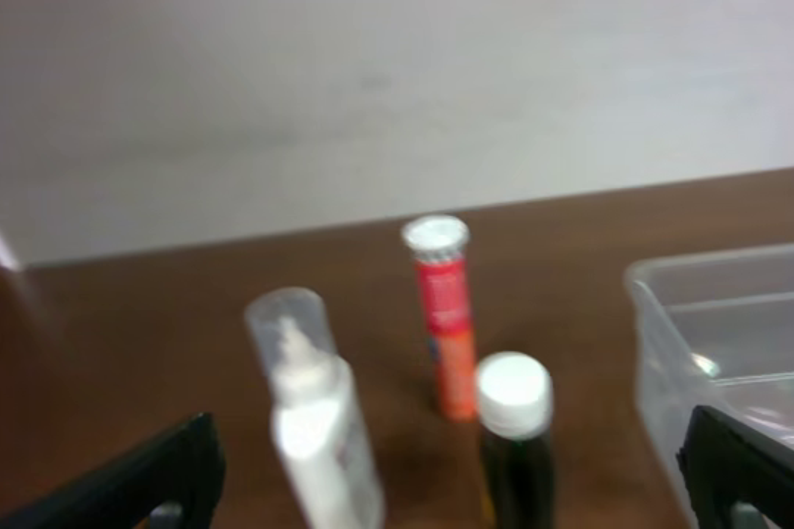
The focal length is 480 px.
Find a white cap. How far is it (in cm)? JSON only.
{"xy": [512, 379], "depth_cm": 19.2}
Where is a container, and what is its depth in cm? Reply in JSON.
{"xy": [781, 328], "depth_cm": 30.7}
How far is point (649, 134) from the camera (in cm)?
60.8
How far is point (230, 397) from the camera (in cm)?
36.3
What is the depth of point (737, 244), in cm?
47.9
